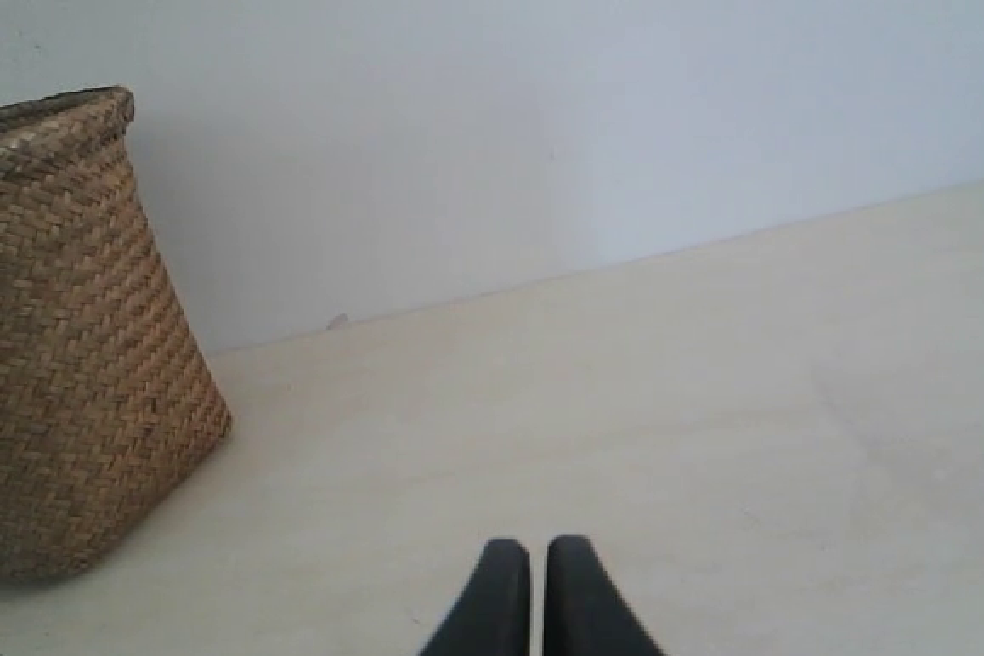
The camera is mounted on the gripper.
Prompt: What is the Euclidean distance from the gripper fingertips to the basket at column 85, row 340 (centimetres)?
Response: The fingertips are 43.6 centimetres from the basket at column 85, row 340.

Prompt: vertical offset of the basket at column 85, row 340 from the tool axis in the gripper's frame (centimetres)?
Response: The gripper's vertical error to the basket at column 85, row 340, expressed in its own frame, is 7.6 centimetres down.

